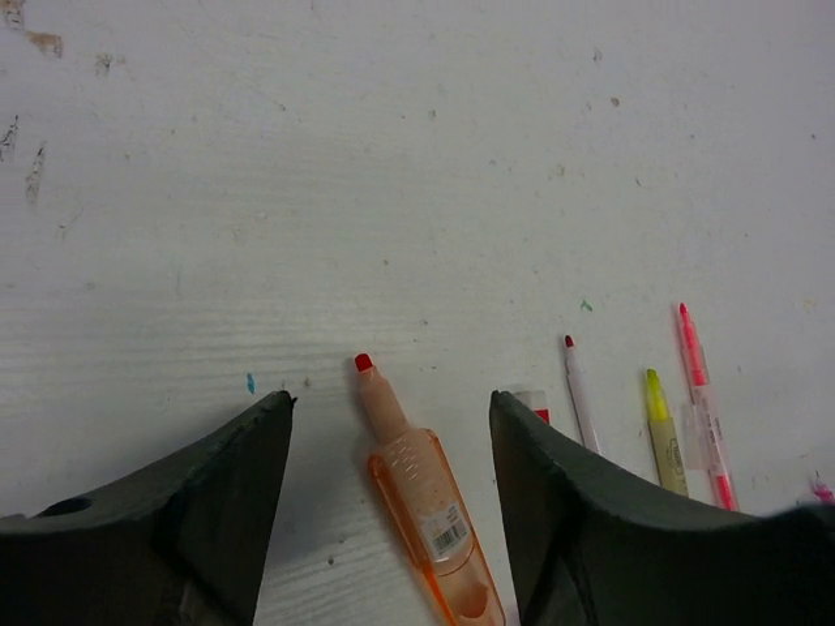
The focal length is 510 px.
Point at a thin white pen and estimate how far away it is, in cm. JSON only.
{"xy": [576, 372], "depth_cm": 22.9}
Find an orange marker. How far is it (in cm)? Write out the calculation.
Pixel: (410, 470)
Endpoints: (387, 508), (455, 480)
Apparent size = √((455 − 387)² + (508 − 480)²) = 74 px
Actual size ≈ 2.5 cm
Depth = focal length × actual size / apparent size = 510 × 2.5 / 74 = 17.2 cm
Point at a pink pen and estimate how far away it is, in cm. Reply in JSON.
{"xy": [692, 348], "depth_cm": 27.3}
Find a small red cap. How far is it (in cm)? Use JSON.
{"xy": [363, 361], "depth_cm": 17.8}
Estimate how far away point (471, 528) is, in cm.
18.4
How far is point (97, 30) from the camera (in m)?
0.157
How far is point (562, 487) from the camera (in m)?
0.084
